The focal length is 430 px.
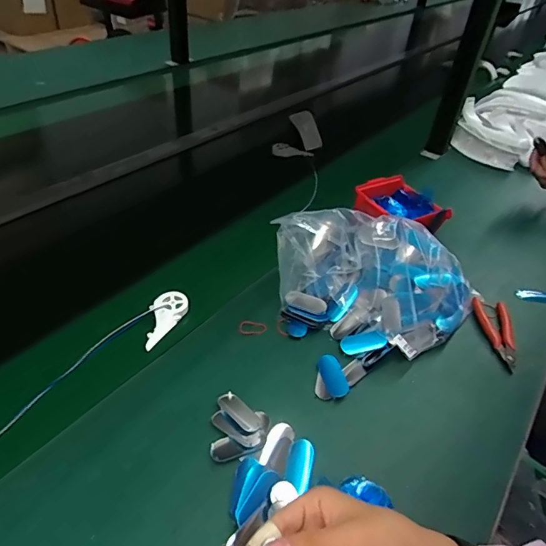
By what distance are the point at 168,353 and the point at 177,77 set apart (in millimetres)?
1137

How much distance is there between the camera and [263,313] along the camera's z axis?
22.90 inches

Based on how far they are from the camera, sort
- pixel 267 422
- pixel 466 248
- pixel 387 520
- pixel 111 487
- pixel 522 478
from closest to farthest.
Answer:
pixel 387 520
pixel 111 487
pixel 267 422
pixel 522 478
pixel 466 248

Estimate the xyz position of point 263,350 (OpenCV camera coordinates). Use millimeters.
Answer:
(-12, 100, 561)

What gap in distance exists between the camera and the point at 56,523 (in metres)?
0.369

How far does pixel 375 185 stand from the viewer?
0.765 m

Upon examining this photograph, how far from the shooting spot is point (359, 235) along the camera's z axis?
0.570 meters

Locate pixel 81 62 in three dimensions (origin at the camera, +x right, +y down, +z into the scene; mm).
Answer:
(-1028, -1128, 2324)

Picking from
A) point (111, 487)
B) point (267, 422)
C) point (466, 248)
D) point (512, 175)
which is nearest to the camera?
point (111, 487)

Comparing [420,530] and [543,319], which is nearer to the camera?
[420,530]

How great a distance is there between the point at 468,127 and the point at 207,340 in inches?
33.30

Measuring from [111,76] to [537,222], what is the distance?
7.297ft

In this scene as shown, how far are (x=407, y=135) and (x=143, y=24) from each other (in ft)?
6.489

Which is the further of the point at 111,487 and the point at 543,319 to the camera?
the point at 543,319

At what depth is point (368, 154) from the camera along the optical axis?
3.656ft

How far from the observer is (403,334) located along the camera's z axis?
554 millimetres

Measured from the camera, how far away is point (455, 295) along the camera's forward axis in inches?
22.73

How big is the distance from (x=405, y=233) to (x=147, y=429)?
39.1cm

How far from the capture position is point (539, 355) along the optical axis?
562 mm

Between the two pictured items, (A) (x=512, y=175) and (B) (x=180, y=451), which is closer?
(B) (x=180, y=451)

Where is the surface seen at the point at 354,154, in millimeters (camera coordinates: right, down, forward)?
(214, -311, 1137)

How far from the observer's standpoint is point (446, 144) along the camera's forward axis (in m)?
0.997

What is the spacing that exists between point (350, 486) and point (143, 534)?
0.194 meters
